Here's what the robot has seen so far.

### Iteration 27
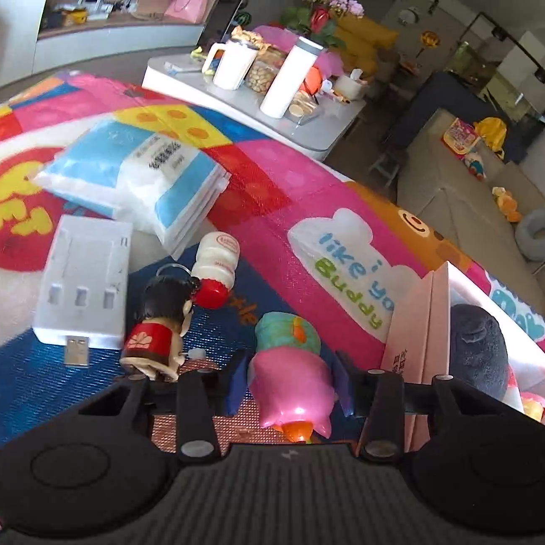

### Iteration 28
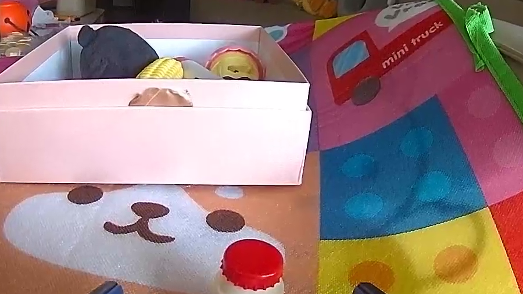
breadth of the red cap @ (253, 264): 2.1 cm
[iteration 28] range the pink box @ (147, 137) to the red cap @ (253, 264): 13.4 cm
